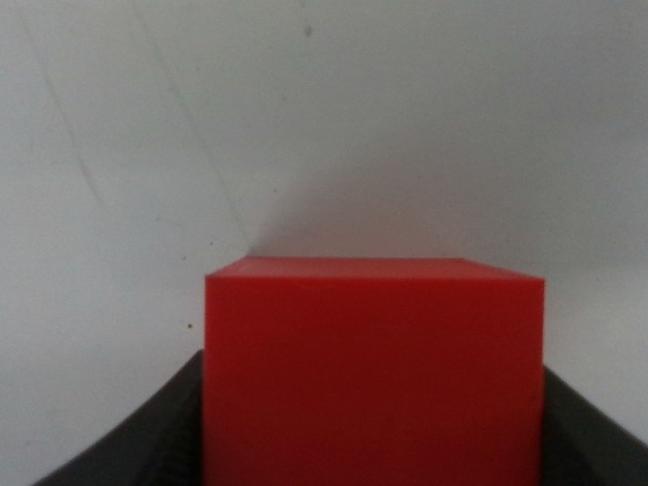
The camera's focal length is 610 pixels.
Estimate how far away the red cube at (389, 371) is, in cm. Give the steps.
True span ≈ 5.3 cm
Edge pixels: (204, 371), (542, 371)
Span in pixels = 542 − 204 = 338 px
Distance = focal length × true span / span in pixels = 610 × 5.3 / 338 = 9.6 cm
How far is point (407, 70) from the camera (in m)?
0.14
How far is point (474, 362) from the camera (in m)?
0.09
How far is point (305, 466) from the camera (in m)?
0.09
